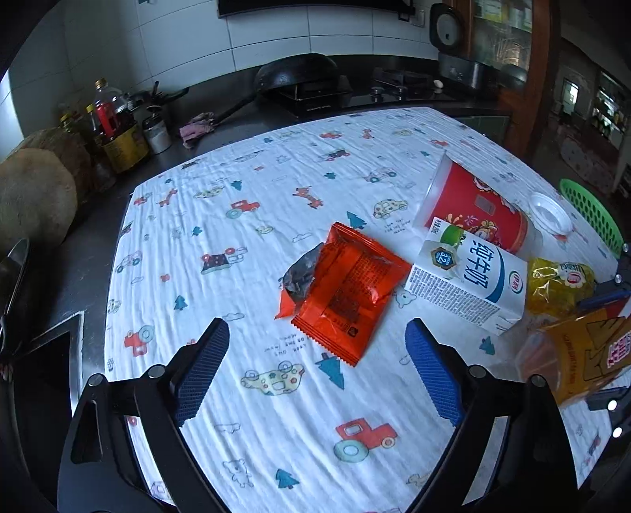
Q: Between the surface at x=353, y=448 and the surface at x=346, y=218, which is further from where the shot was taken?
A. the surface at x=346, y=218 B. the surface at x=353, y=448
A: A
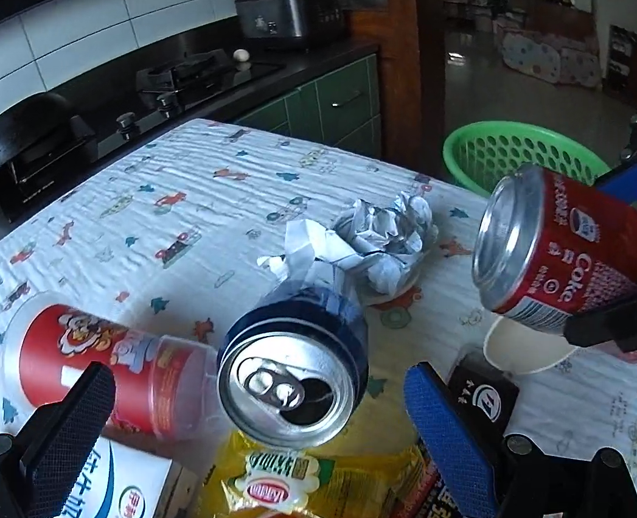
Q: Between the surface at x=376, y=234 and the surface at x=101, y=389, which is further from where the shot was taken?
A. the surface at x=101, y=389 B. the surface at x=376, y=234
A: B
